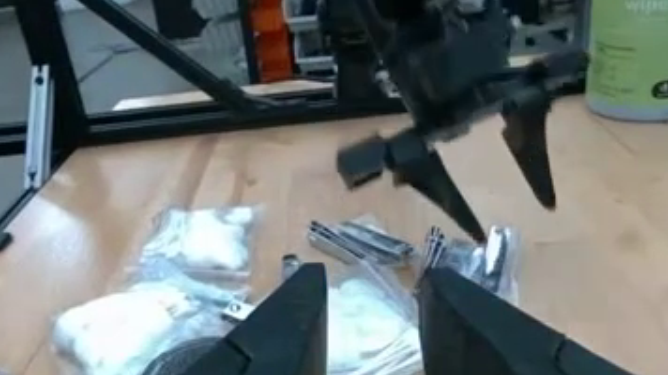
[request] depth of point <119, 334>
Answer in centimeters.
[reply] 36.5
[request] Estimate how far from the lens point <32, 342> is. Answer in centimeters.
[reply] 40.3
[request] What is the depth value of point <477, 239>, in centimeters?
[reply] 41.1
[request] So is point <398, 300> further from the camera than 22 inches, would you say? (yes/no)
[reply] no
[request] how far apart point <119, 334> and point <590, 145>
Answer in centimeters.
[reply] 46.1
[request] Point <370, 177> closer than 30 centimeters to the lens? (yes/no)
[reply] no
